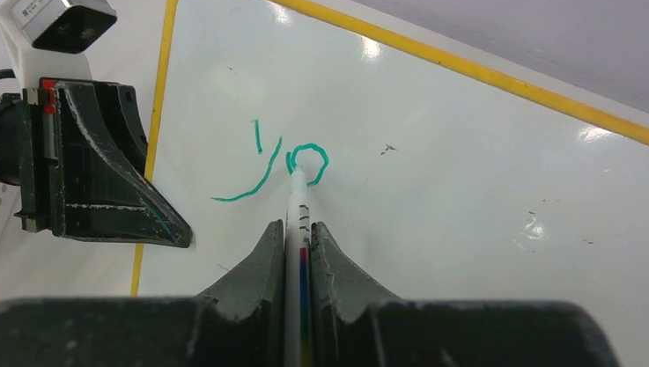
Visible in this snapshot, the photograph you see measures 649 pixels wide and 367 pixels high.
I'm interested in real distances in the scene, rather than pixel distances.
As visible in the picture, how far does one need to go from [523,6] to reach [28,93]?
51.5 cm

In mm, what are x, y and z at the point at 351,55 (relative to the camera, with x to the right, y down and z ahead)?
(13, -61, 181)

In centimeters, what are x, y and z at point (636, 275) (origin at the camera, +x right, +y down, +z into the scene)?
(14.0, 4.1, 17.7)

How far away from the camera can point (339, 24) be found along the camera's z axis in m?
0.179

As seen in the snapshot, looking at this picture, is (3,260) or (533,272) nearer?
(533,272)

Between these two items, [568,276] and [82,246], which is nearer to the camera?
[568,276]

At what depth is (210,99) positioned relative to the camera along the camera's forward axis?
0.688ft

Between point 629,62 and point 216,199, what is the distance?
515 mm

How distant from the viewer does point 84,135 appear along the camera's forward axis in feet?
0.715

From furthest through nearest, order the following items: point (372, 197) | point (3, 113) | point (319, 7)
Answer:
point (3, 113), point (372, 197), point (319, 7)

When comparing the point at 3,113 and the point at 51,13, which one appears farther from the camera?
the point at 3,113

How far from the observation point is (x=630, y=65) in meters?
0.474

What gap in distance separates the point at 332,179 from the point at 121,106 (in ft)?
0.535

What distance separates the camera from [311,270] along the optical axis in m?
0.115

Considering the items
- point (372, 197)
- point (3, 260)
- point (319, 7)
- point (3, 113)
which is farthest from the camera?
point (3, 260)

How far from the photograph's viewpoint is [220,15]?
0.192 m

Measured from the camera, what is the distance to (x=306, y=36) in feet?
0.603

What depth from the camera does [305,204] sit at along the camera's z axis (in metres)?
0.164

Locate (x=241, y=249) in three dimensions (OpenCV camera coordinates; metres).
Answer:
(-0.053, 0.042, 0.239)

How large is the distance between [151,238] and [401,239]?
6.21 inches

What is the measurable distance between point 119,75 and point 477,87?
45.0 cm

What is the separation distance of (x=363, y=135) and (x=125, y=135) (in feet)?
0.561

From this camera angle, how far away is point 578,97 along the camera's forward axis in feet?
1.641
